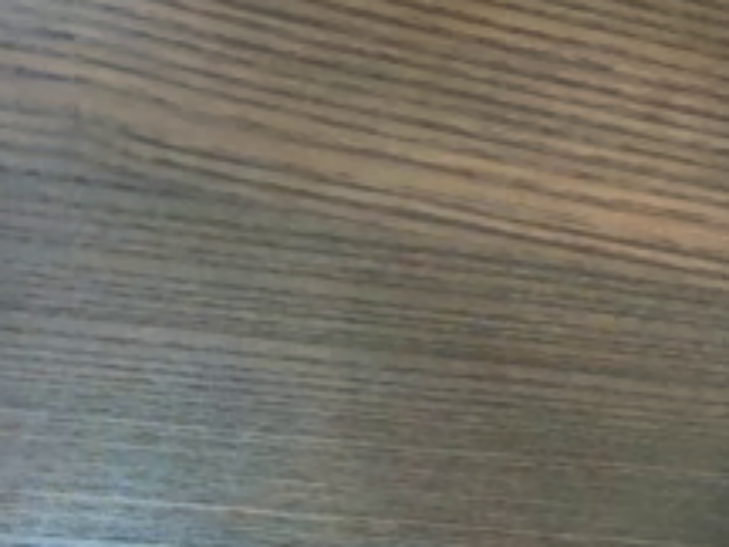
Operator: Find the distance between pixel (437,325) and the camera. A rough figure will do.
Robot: 7 in.
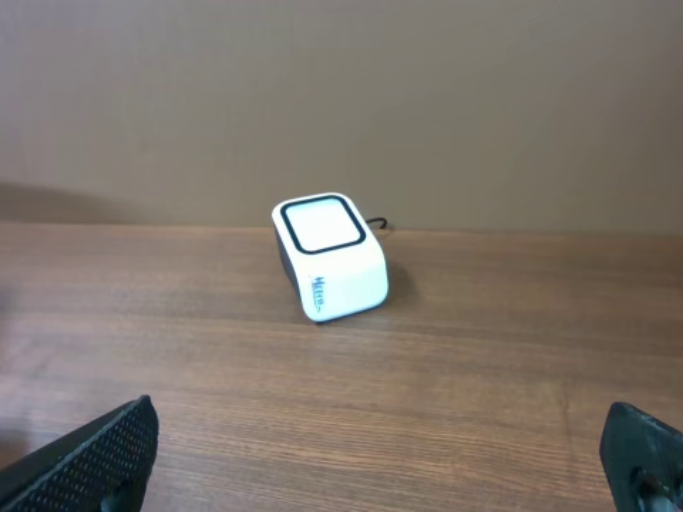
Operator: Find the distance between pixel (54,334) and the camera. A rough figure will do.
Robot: 19 in.
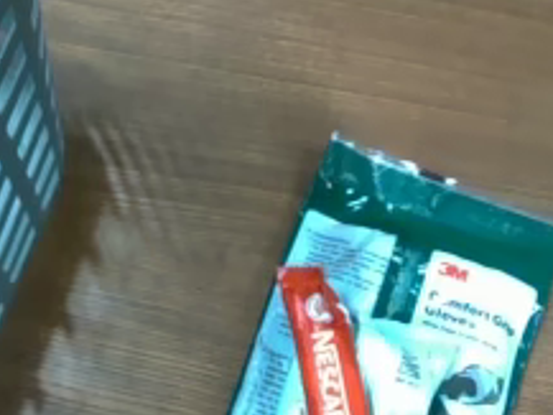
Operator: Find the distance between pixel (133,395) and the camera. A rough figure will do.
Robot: 16 in.
